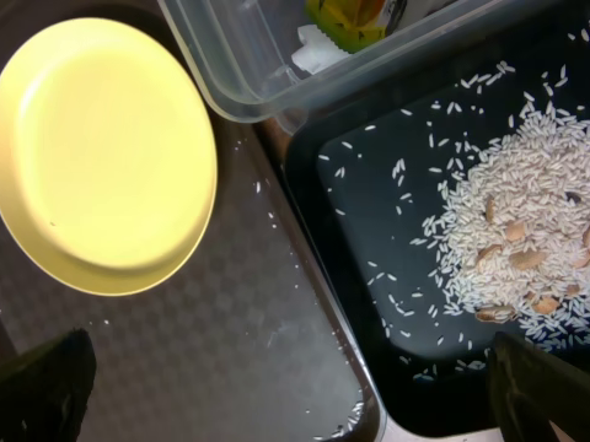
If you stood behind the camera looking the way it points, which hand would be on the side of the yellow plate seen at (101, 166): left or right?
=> left
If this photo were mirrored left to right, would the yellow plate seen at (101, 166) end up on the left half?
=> no
